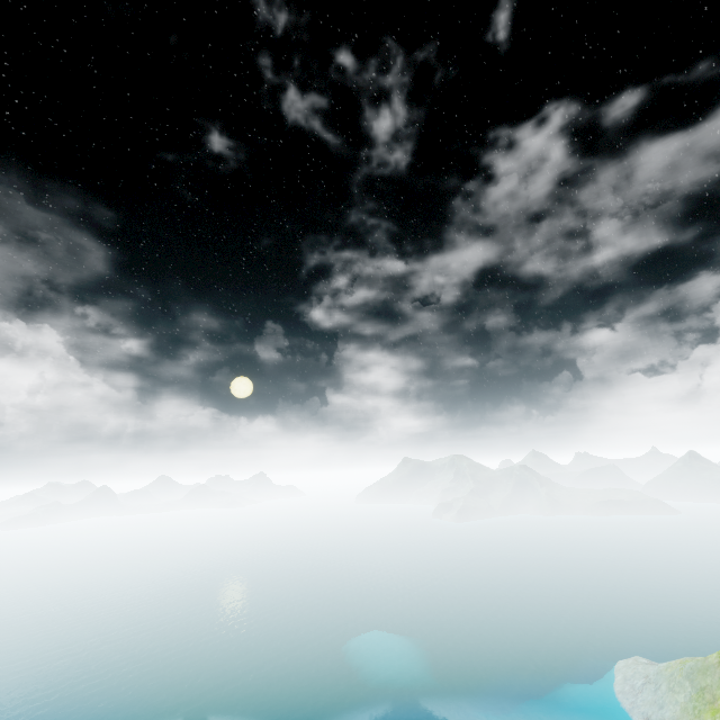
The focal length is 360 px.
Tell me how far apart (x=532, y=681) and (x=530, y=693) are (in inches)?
213

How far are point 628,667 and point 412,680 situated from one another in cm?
4189

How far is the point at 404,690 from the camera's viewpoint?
7569 cm

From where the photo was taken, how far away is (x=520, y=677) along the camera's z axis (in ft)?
262

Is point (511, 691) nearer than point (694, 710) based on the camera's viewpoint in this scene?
No

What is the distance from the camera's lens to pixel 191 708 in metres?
79.9

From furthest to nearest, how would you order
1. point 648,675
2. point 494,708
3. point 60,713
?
point 60,713, point 494,708, point 648,675

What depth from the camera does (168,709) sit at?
3068 inches

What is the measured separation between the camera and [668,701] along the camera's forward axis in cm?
5553

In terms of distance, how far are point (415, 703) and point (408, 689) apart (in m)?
3.01

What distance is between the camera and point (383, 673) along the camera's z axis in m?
79.5

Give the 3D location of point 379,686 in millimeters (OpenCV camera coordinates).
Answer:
(4211, 69902, 77000)

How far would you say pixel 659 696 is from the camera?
57188mm

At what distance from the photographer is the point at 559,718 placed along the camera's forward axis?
6225 centimetres

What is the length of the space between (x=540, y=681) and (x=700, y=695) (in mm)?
33067

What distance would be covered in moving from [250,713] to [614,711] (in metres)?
72.5

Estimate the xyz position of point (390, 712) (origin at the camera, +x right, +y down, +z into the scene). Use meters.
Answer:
(6.21, 70.84, 72.31)

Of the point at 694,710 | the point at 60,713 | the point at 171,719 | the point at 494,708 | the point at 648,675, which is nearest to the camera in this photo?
the point at 694,710

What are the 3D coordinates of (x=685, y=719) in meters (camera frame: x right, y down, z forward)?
(47.04, 51.92, 52.00)

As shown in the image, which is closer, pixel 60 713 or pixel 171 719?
pixel 171 719

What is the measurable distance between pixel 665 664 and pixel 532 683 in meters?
27.3

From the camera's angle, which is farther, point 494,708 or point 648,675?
point 494,708

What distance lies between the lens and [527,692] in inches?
2879
